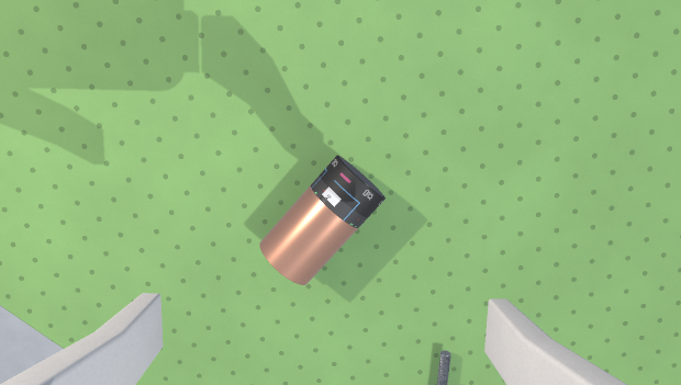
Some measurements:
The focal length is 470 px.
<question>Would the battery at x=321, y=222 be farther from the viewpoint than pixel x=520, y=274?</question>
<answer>nope</answer>
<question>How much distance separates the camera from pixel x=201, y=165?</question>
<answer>approx. 253 mm</answer>
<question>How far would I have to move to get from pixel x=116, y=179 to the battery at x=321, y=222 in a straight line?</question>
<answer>approx. 116 mm</answer>
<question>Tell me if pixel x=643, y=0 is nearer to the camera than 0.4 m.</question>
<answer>yep</answer>
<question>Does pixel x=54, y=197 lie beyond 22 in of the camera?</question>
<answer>nope</answer>
